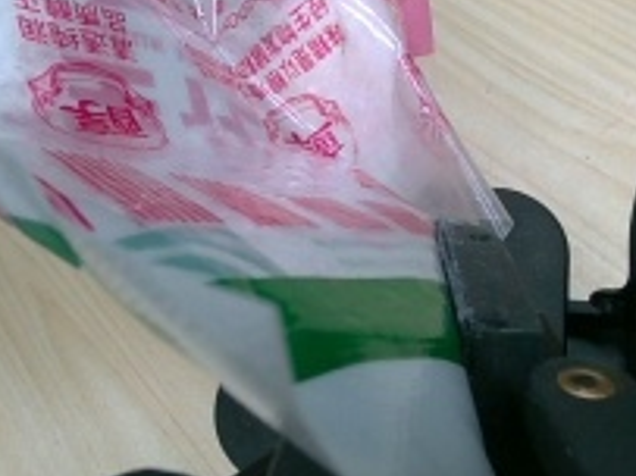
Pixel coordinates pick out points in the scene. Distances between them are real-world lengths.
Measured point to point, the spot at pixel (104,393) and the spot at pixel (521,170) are 0.173 meters apart.
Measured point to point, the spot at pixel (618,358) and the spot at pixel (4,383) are 0.219 meters apart.
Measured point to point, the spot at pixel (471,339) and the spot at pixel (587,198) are 0.184 meters apart.
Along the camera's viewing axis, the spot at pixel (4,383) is 0.261 meters out.
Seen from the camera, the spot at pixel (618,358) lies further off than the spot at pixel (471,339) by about 0.055 meters.
